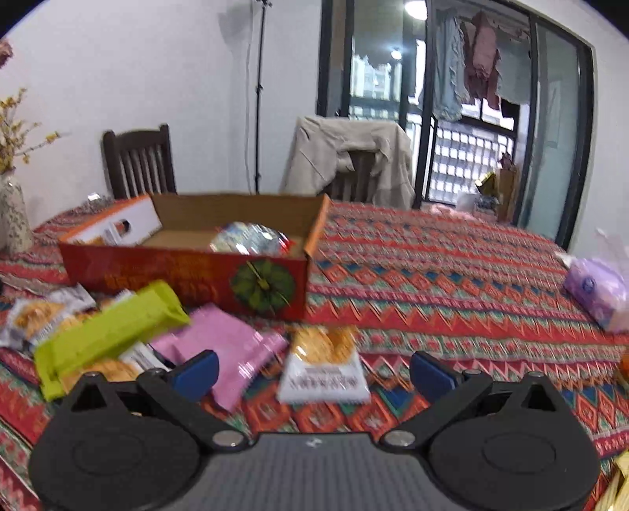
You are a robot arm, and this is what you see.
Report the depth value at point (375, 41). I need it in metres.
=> 1.5
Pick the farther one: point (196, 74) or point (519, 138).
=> point (519, 138)
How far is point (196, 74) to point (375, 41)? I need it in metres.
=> 1.2
